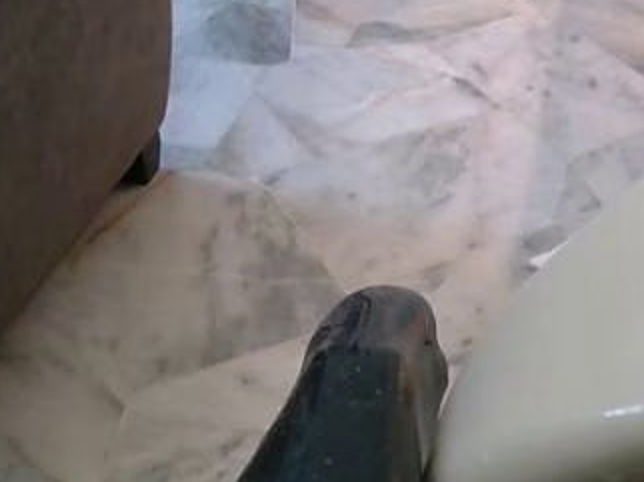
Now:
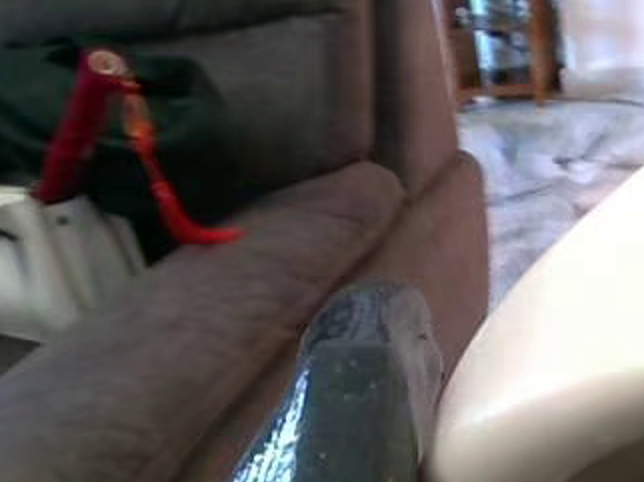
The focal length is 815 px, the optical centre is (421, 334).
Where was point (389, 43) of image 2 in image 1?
out of view
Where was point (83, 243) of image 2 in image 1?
out of view
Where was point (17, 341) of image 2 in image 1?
out of view
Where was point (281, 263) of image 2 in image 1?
out of view
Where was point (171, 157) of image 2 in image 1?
out of view
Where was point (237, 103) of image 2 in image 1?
out of view
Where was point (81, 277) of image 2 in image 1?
out of view
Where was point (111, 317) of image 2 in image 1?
out of view
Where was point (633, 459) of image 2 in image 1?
on the gripper
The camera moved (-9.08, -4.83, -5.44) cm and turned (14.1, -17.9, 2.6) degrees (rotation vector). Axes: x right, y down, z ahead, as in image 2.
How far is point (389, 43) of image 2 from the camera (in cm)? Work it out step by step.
In image 1: out of view, so can't triangulate
Depth by eye ≈ 97.6 cm
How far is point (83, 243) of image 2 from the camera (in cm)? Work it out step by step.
In image 1: out of view, so can't triangulate
Depth by eye ≈ 88.7 cm
